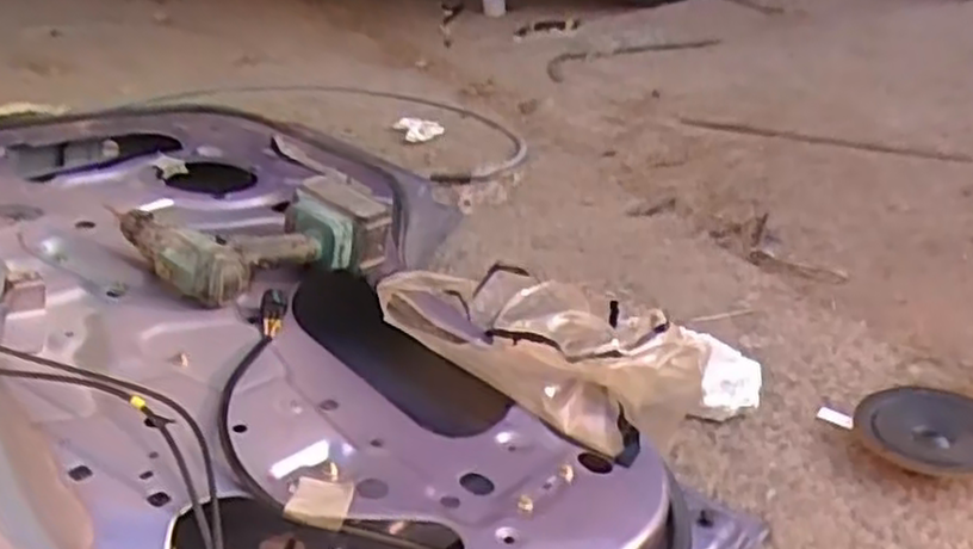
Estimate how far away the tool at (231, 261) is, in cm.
95.4
